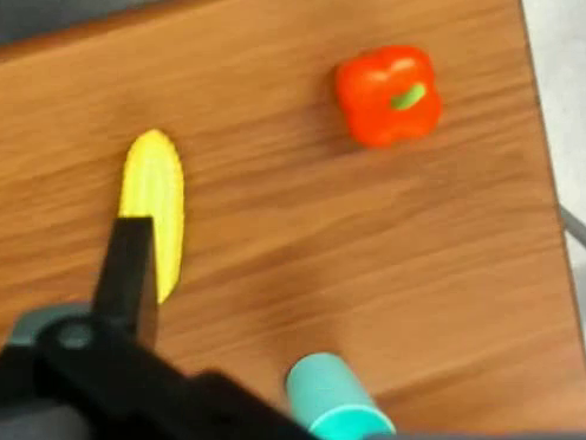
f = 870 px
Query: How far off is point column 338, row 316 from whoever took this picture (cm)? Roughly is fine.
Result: 49 cm
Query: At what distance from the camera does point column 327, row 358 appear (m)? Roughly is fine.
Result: 0.49 m
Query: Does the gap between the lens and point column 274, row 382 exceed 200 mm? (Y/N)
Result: Y
